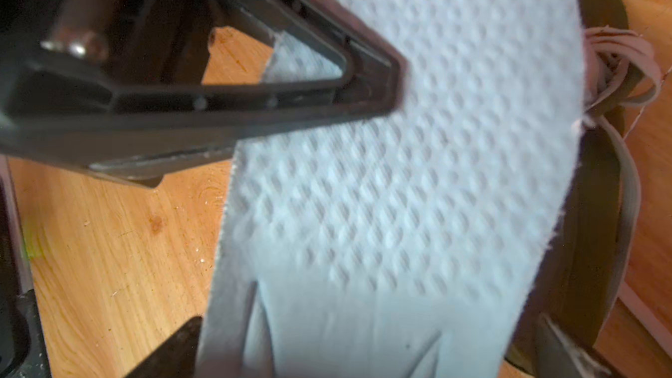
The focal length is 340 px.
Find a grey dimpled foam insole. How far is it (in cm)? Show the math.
Location: (391, 220)
Edge pixels: (237, 148), (559, 208)
Apparent size = √((559 − 237)² + (208 − 148)²) = 328 px
Physical size ≈ 8.1 cm
Distance from the camera = focal length × physical size / apparent size = 340 × 8.1 / 328 = 8.4 cm
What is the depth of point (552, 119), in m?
0.08
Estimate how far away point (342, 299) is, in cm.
8.2
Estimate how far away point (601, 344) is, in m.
0.19
